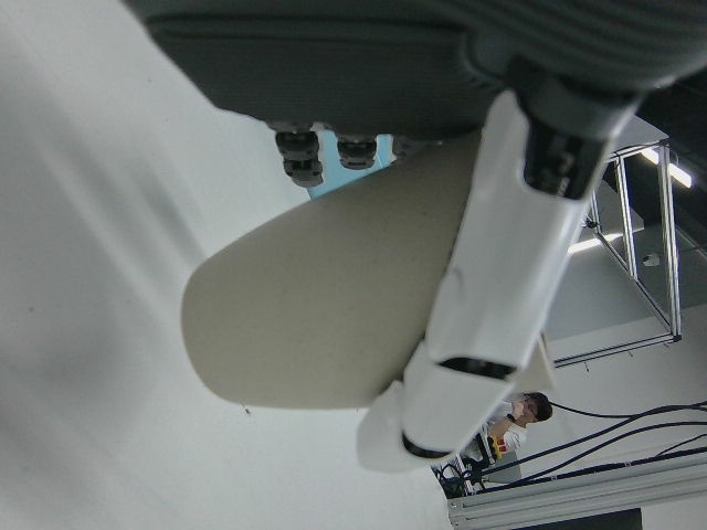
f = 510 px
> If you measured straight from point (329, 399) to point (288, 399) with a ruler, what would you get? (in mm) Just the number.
13
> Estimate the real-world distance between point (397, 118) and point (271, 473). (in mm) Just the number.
267
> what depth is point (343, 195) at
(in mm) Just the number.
141
